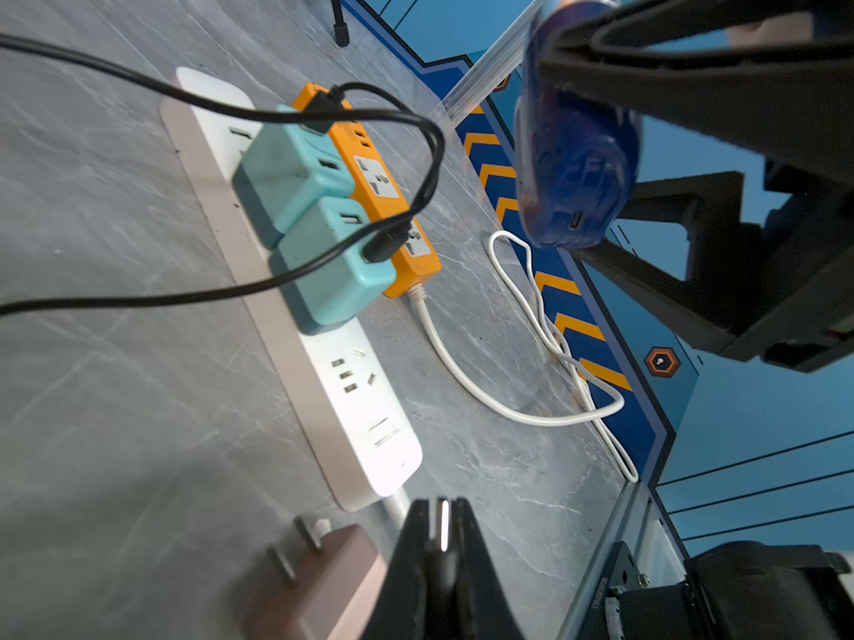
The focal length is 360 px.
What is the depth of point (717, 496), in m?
0.509
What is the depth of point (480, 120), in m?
0.758
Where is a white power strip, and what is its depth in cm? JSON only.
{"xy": [362, 438], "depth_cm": 16.2}
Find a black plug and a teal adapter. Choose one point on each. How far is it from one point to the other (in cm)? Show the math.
Black plug: pixel (384, 245), depth ≈ 14.1 cm
Teal adapter: pixel (291, 169), depth ≈ 14.9 cm
Offset in the image plane ≈ 5.0 cm
Depth offset = 14.9 - 14.1 = 0.8 cm
Total distance = √(offset in the image plane² + depth offset²) = √(5.0² + 0.8²) = 5.1 cm
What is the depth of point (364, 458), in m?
0.158
